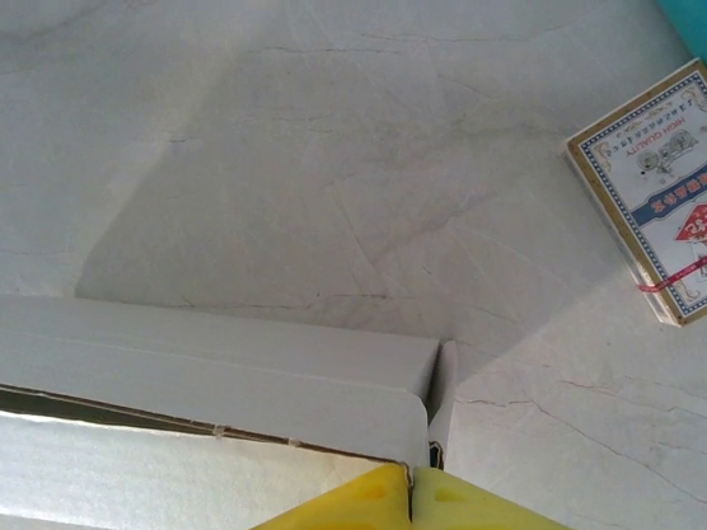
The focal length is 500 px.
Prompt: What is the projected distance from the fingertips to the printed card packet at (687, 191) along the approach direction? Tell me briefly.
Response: Still 127 millimetres.

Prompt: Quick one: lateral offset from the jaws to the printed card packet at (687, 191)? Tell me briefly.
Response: My estimate is 110 millimetres right.

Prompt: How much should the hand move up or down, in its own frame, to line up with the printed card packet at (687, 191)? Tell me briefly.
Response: Go 27 millimetres up.

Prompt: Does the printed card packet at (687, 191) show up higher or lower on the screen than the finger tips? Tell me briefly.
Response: The printed card packet at (687, 191) is higher in the photo.

